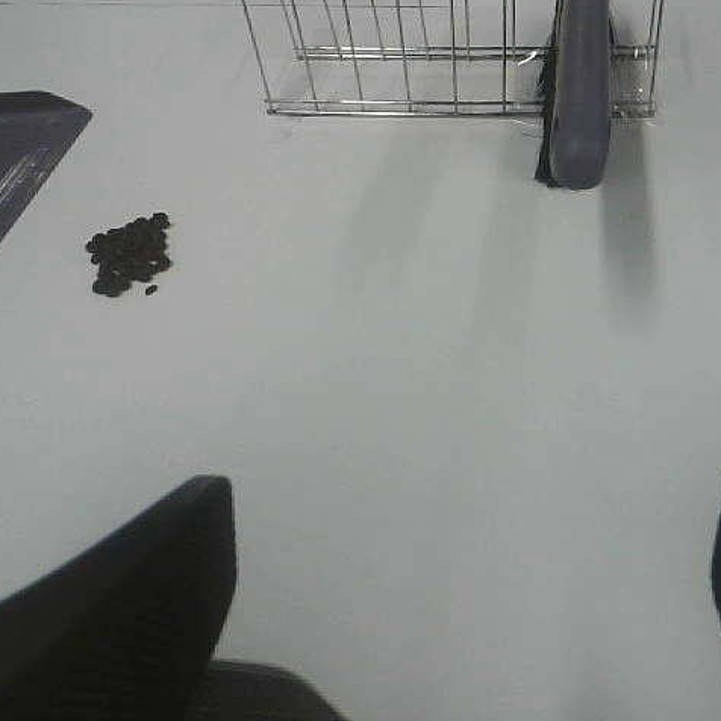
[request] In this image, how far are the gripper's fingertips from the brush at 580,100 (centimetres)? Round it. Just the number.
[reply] 28
